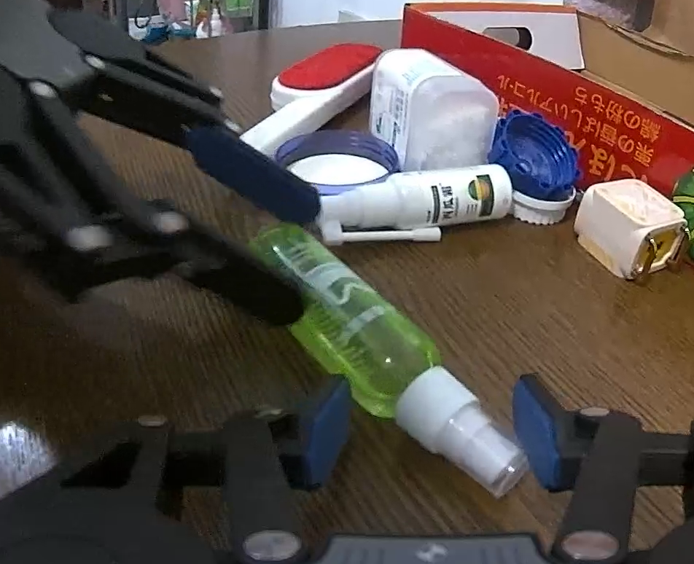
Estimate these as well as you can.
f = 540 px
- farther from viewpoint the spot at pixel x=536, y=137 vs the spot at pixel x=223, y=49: the spot at pixel x=223, y=49
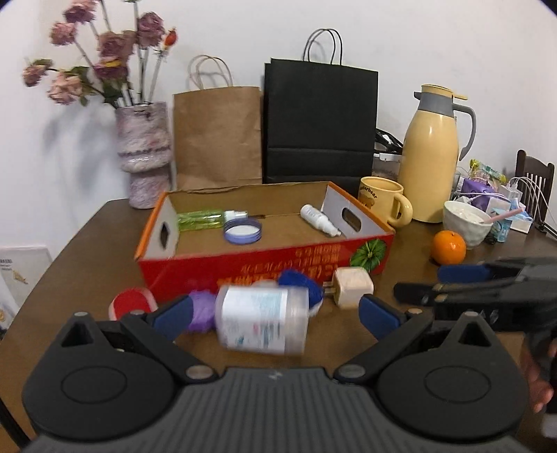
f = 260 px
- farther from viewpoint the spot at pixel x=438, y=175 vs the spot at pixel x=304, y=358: the spot at pixel x=438, y=175
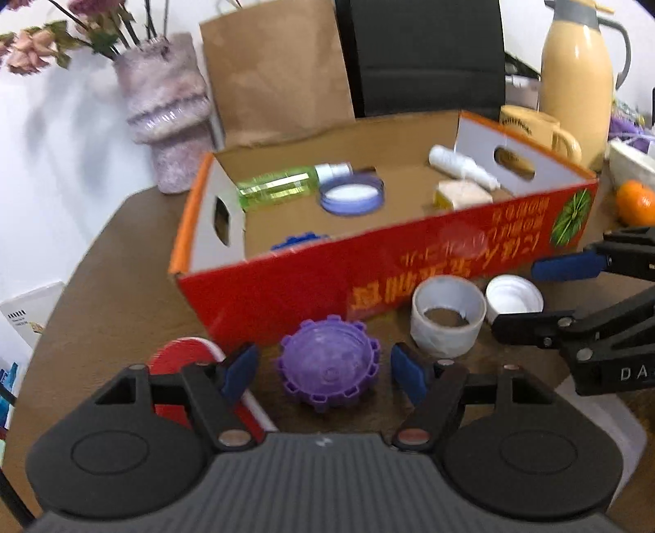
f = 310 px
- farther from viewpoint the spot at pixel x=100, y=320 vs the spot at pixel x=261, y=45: the spot at pixel x=261, y=45
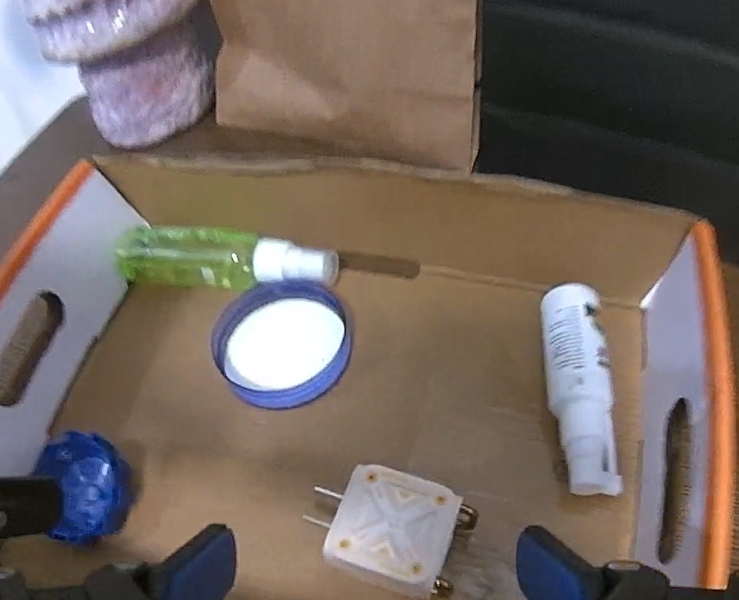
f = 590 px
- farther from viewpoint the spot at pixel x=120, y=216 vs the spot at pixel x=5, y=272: the spot at pixel x=120, y=216
